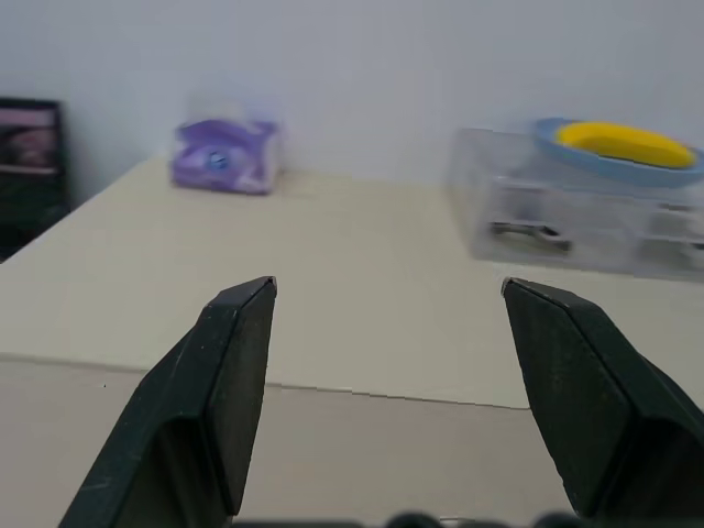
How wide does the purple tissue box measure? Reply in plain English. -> I'd estimate 93 millimetres.
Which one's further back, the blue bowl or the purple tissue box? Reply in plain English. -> Looks like the purple tissue box.
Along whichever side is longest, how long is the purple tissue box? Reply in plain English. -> About 135 millimetres, I think.
